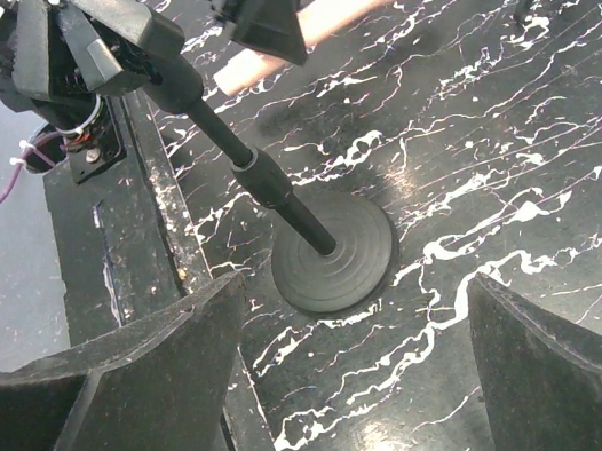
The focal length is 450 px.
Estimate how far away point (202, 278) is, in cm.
41.6
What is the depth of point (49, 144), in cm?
58.2
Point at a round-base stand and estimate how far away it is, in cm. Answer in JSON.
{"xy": [341, 282], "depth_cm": 35.0}
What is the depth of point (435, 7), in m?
0.470
